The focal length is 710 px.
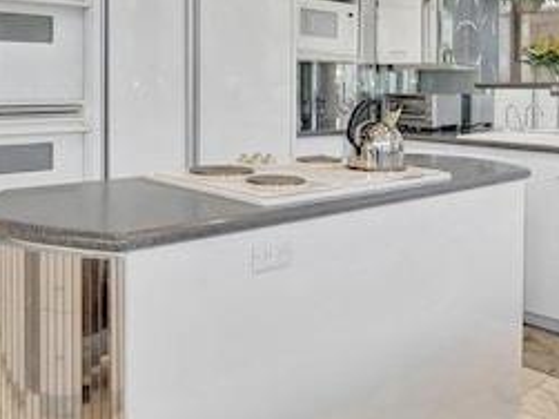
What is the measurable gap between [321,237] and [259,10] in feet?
7.26

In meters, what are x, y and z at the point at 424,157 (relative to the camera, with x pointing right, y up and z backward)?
(0.51, 0.19, -2.55)

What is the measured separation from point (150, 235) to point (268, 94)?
2.47 m

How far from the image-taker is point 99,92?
121 inches

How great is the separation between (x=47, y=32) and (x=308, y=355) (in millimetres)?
1865

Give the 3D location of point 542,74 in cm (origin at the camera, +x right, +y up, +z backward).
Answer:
(161, 84, -441)

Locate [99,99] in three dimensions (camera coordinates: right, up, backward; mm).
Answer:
(-801, 490, -3078)

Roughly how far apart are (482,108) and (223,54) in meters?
1.93

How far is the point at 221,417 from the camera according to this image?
1589 millimetres

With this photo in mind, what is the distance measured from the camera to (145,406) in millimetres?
1449

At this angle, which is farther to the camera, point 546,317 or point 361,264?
point 546,317

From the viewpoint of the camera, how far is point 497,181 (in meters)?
2.24

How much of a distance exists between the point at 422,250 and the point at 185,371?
81cm

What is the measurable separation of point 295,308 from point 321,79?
2.97 meters

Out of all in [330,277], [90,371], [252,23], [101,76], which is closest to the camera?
[90,371]

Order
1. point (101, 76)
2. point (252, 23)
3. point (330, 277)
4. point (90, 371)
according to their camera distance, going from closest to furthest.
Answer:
1. point (90, 371)
2. point (330, 277)
3. point (101, 76)
4. point (252, 23)

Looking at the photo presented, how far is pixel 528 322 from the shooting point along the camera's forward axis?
3745mm

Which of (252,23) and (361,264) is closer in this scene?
(361,264)

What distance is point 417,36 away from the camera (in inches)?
169

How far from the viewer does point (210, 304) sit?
153 cm

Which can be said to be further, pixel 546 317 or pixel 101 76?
pixel 546 317

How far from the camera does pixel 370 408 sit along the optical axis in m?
1.95

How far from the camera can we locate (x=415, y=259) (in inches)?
79.2
